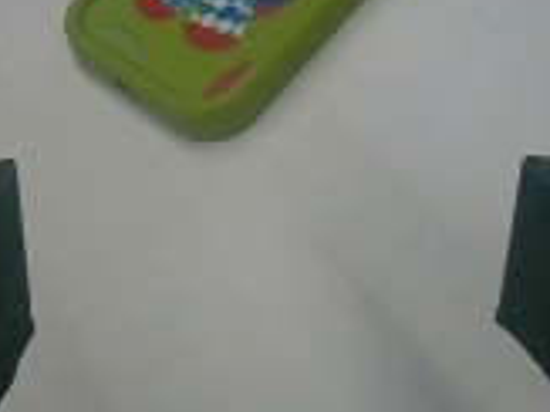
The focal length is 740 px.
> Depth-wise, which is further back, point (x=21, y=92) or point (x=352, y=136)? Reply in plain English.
Point (x=21, y=92).
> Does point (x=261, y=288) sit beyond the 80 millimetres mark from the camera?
yep
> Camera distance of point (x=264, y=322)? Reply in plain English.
178 millimetres or so.
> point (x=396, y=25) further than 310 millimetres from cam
nope
